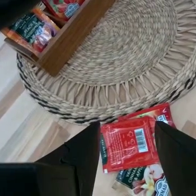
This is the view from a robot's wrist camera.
In this image, how far are the gripper's fingertips from the red sachet seen at 125,146? Don't use digits.
Answer:
five inches
